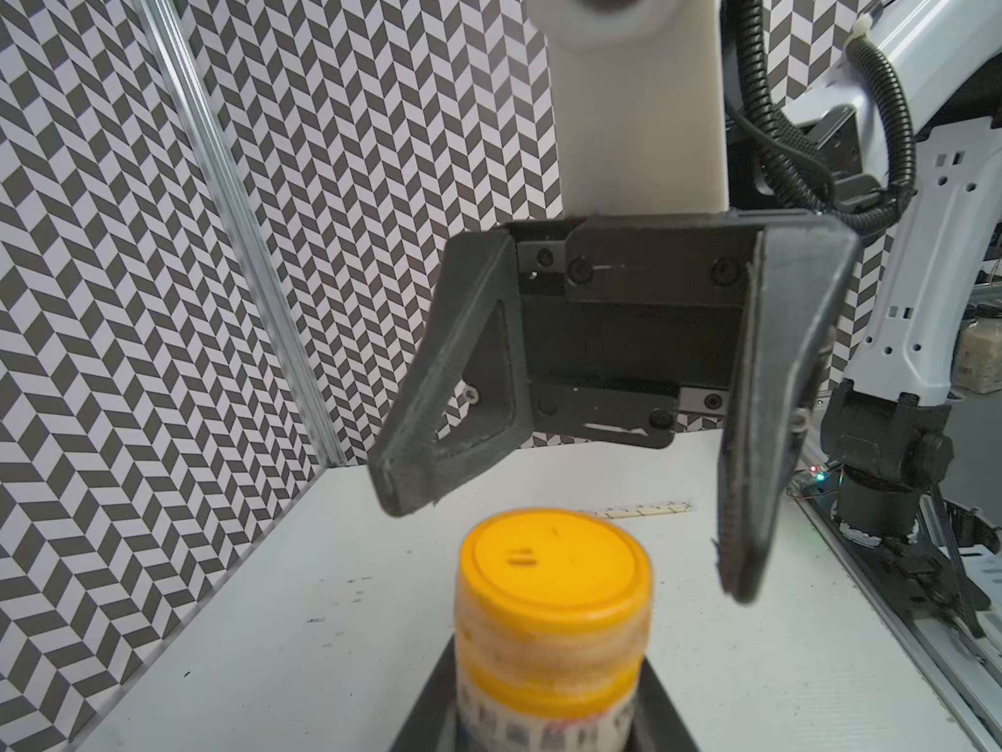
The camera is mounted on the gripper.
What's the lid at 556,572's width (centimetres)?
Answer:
I'd put it at 3.0 centimetres.
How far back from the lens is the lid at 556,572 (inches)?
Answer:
About 2.6 inches from the camera.
